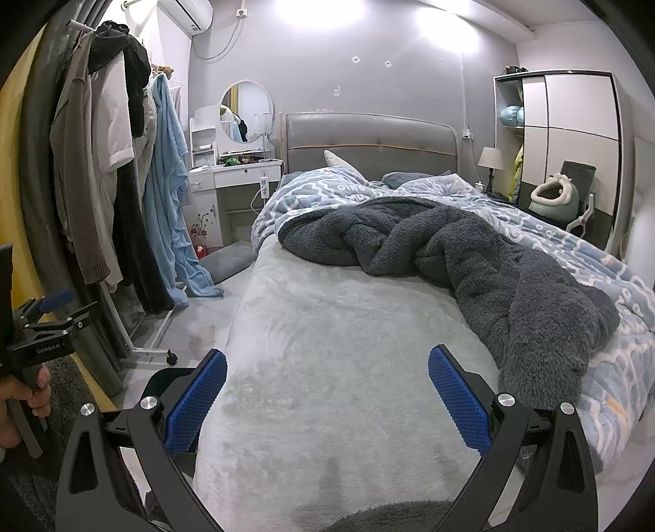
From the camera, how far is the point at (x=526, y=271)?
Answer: 30.8 centimetres.
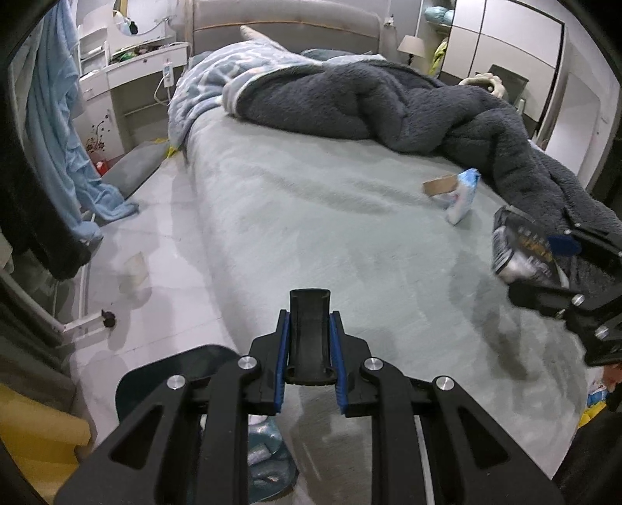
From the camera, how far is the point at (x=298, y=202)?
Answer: 24.1 centimetres.
